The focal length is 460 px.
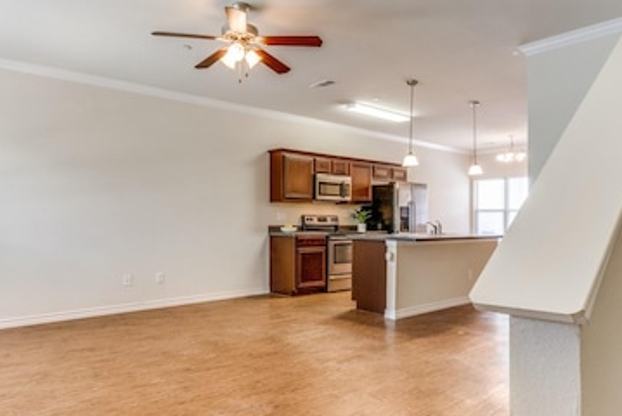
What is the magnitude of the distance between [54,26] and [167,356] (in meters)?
2.85

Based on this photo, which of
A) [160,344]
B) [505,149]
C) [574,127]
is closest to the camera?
[574,127]

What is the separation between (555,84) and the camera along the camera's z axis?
400 centimetres

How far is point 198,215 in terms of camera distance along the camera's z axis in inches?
237

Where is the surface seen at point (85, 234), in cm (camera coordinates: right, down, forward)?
(-249, 31, 514)

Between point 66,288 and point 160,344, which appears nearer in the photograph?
point 160,344

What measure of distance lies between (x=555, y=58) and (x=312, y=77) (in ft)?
7.83

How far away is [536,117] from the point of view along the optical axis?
406 centimetres

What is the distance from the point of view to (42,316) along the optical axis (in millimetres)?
4825

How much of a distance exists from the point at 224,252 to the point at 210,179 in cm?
100

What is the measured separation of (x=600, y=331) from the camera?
0.76 meters

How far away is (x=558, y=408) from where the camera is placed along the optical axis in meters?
0.72

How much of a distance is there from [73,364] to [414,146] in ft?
23.9

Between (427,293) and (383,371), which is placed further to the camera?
(427,293)

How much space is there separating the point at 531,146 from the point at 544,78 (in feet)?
1.98

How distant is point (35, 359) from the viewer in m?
3.60

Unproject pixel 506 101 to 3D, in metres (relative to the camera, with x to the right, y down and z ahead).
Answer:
(2.56, -1.38, 5.96)

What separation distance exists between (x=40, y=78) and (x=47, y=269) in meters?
1.99

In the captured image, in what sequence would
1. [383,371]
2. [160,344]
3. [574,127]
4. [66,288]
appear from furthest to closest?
[66,288] > [160,344] > [383,371] > [574,127]

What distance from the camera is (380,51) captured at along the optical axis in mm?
4272

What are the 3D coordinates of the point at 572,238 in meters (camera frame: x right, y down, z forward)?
(0.44, 0.05, 0.76)

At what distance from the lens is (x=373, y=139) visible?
8.29m
